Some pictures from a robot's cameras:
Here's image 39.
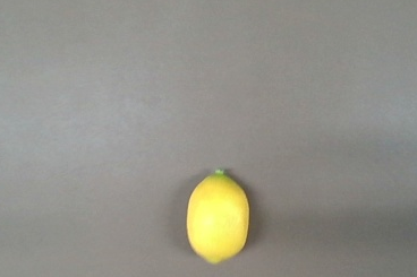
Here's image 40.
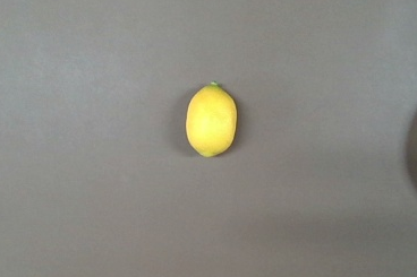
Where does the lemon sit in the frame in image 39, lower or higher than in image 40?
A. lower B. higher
A. lower
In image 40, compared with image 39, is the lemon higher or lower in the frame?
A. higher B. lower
A. higher
